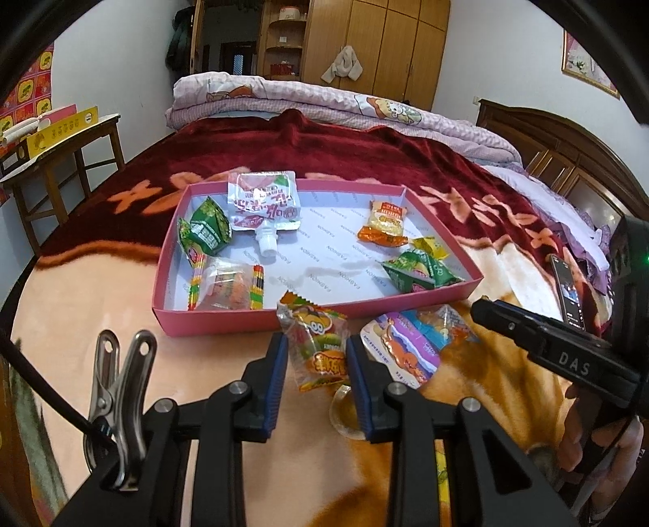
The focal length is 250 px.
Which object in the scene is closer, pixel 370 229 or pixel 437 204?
pixel 370 229

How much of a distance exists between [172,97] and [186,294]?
9.541ft

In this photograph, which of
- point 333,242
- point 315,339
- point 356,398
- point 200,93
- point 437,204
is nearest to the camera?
point 356,398

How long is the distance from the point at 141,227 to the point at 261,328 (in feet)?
0.648

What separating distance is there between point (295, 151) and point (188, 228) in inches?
13.73

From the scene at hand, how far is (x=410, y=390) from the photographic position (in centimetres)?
7.5

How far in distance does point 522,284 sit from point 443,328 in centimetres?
23.5

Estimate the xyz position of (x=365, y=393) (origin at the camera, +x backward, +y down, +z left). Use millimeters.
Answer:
(-79, 41, -18)

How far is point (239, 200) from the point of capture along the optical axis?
8.48 inches

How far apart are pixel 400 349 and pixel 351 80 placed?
9.505 feet

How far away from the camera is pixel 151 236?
0.220 meters

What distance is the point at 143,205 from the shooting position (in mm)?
261

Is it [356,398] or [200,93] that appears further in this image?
[200,93]

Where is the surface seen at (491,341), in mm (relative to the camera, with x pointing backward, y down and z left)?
(-188, 61, -168)

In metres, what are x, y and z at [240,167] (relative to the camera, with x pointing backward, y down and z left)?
(-0.357, -0.175, 0.118)

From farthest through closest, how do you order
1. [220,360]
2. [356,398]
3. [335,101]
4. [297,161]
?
[335,101]
[297,161]
[220,360]
[356,398]

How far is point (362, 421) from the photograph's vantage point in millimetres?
74

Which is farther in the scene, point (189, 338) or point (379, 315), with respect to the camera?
point (379, 315)

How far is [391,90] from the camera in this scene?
83.90 inches

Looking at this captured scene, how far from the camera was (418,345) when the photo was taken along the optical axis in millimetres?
159

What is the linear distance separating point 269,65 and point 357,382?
3.286 meters

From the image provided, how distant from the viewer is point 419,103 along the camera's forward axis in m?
2.241

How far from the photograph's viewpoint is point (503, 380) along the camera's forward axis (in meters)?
0.158
